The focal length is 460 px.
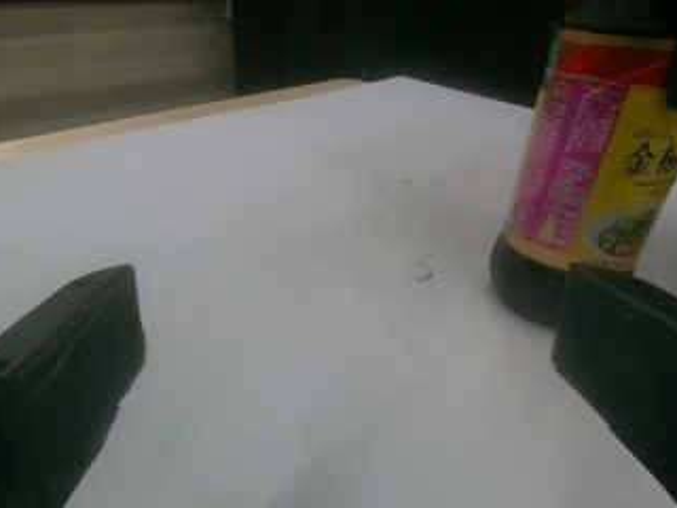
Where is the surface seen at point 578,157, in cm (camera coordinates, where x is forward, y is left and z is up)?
(19.6, -9.8, 4.0)

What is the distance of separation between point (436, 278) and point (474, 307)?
29mm

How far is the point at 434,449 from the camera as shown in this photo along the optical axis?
0.569ft

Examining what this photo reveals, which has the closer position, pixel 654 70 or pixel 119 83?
pixel 654 70

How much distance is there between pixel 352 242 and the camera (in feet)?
0.958

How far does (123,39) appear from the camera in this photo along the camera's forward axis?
57.03 inches

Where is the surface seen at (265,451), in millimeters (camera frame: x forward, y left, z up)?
(164, 27, -71)

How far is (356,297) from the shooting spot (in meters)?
0.246

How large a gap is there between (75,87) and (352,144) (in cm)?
133.0

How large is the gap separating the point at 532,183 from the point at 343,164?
0.206 meters

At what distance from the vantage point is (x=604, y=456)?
180 millimetres

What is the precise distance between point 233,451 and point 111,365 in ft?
0.322

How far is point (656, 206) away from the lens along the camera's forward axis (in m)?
0.204

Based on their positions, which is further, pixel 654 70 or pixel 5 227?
pixel 5 227

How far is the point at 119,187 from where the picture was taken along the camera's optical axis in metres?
0.323

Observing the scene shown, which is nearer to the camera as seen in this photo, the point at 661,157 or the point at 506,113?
the point at 661,157

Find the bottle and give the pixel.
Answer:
(595, 168)

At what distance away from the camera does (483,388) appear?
20.2 cm
